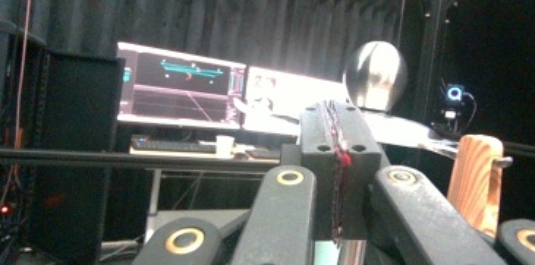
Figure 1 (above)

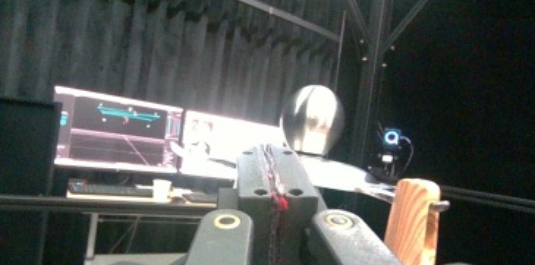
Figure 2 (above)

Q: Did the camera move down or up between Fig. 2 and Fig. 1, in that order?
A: down
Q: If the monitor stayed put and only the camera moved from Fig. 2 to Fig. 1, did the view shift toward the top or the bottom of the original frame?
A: the bottom
